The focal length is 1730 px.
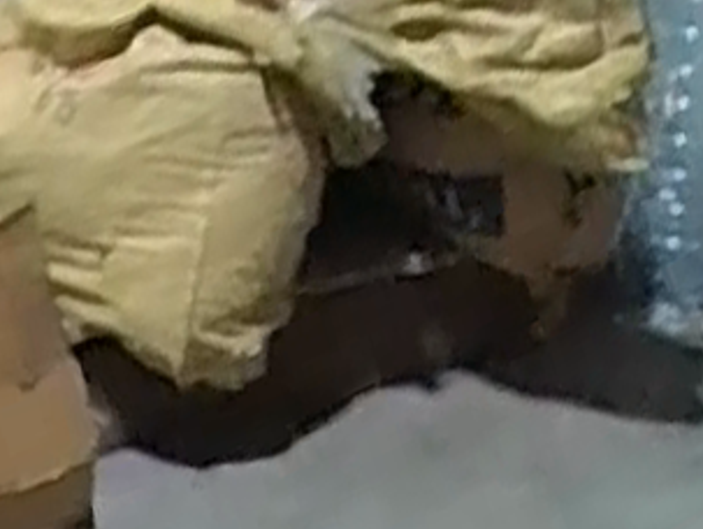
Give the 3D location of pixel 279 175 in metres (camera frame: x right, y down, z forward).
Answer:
(-0.048, -0.059, 1.149)

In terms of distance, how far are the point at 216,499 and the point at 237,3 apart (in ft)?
1.11

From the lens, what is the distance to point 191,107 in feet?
3.74

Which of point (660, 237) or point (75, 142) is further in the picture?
point (660, 237)

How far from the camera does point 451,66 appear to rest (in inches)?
45.87

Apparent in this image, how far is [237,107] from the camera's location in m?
1.15

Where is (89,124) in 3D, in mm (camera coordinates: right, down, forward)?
(-173, -93, 1136)

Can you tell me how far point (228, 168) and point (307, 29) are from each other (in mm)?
109

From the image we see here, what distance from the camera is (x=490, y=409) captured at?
1.34 meters

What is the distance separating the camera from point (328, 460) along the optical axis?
48.83 inches

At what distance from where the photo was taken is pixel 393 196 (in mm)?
1264

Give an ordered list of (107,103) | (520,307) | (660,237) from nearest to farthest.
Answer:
1. (107,103)
2. (520,307)
3. (660,237)

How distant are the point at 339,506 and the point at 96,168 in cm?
28.3

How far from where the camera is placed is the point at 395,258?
1299mm

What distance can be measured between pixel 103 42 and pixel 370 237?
0.27 metres

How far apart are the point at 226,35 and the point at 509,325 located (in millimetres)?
361

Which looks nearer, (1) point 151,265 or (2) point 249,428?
(1) point 151,265

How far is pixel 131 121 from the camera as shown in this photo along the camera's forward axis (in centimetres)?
113.3

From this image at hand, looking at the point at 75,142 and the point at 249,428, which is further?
the point at 249,428

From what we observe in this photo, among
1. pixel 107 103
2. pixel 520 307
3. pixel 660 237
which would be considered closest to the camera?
pixel 107 103

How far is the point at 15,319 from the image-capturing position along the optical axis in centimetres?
84.4

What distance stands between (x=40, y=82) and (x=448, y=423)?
39.9 centimetres

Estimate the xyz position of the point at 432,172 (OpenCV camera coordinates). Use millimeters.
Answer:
(58, -66, 1258)
